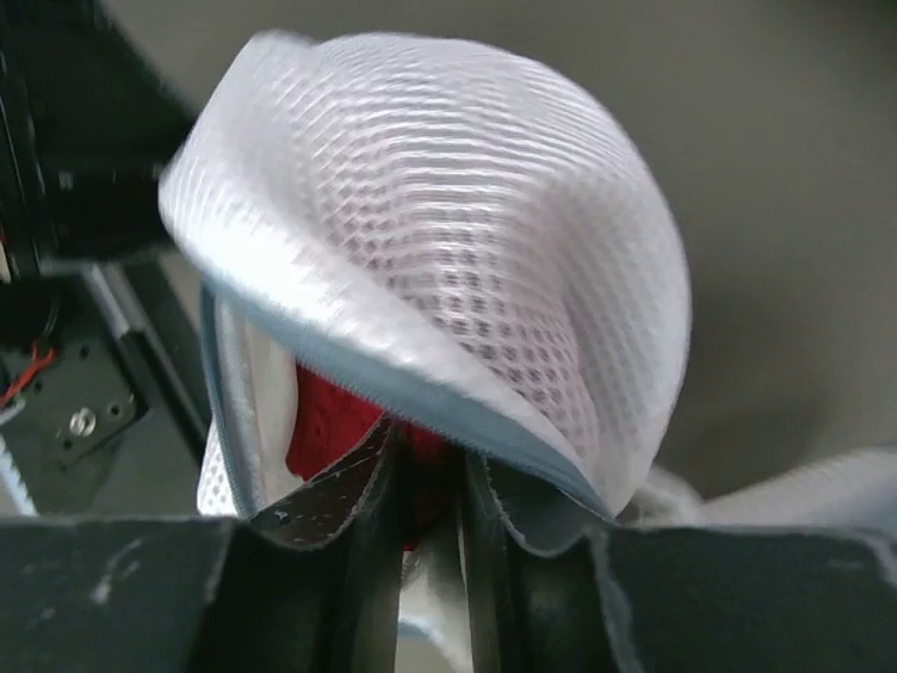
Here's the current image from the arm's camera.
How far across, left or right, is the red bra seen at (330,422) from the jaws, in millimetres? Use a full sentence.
The left-right offset of the red bra seen at (330,422) with respect to the end effector is 28 mm left.
